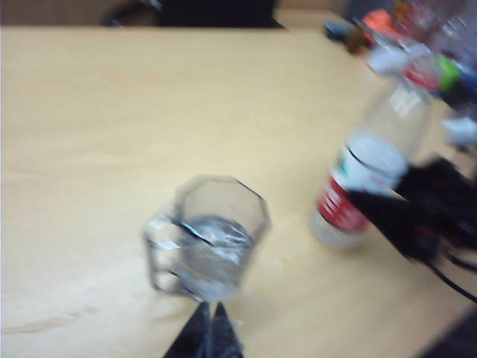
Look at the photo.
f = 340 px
Operator: How far is the bottle located at x=371, y=165 displaced sideways from the gripper fingers?
[A] 5.4 in right [B] 5.4 in left
Robot: A
Operator: remaining gripper advance to the bottle located at x=371, y=165?
[A] 9.7 in [B] 4.7 in [C] 20.0 in
Robot: A
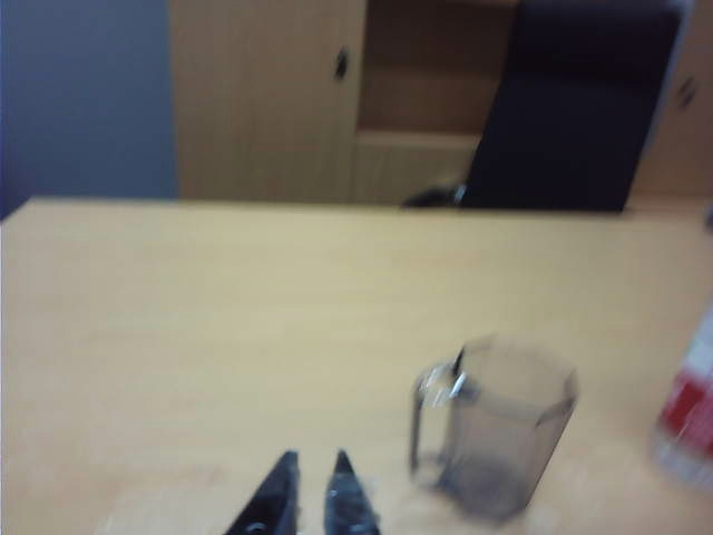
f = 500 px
Operator: How far is the bottle displaced sideways from the gripper fingers?
[A] 10.3 in right [B] 10.3 in left
Robot: A
Operator: remaining gripper advance to the bottle?
[A] 16.2 in [B] 9.1 in
Robot: B
